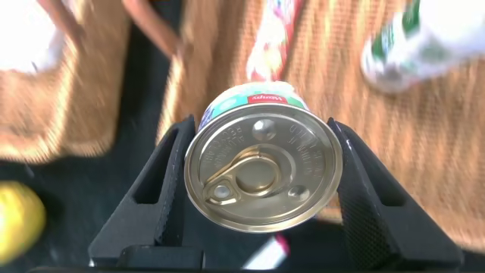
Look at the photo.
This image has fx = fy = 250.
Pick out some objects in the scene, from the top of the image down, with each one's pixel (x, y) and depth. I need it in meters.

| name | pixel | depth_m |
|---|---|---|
| brown wooden stick | [60, 15] | 0.151 |
| brown wooden stick | [157, 29] | 0.150 |
| white green bottle | [423, 42] | 0.138 |
| red white snack packet | [267, 60] | 0.213 |
| woven wicker basket | [72, 107] | 0.188 |
| woven wicker basket | [430, 136] | 0.217 |
| yellow ball | [22, 212] | 0.219 |

